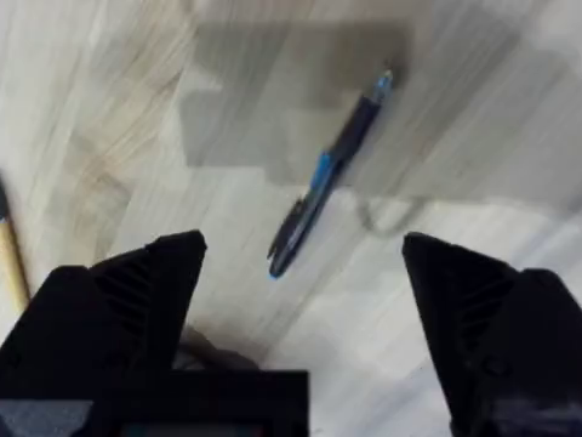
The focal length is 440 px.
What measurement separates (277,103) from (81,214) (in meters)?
0.154

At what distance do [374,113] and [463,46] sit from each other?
5.1cm

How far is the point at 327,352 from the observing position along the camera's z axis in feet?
1.061

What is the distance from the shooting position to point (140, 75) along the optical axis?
240 millimetres

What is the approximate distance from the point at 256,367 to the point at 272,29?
24.4 cm

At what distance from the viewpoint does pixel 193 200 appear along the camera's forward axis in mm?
274

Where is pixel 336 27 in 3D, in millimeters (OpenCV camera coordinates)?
(22, -92, 211)

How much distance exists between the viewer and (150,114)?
0.820ft

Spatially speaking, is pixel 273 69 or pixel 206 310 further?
pixel 206 310

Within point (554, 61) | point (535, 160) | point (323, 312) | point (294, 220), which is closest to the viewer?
point (554, 61)

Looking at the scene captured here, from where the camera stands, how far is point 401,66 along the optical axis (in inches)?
8.48

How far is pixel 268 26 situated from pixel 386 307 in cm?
18.7

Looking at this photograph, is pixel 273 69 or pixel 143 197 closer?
pixel 273 69

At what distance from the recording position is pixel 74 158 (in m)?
0.273

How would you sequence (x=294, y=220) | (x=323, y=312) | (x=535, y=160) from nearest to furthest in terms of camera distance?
(x=535, y=160) → (x=294, y=220) → (x=323, y=312)

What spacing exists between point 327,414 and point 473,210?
0.693 ft

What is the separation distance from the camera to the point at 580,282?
0.854 ft

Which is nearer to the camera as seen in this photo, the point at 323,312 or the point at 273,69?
the point at 273,69

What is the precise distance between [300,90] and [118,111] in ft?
0.344

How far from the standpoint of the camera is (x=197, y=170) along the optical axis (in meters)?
0.263

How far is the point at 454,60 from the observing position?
0.689 feet

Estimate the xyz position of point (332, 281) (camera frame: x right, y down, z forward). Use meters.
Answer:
(0.027, 0.041, 0.289)

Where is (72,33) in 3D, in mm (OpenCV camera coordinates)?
(-115, -98, 234)
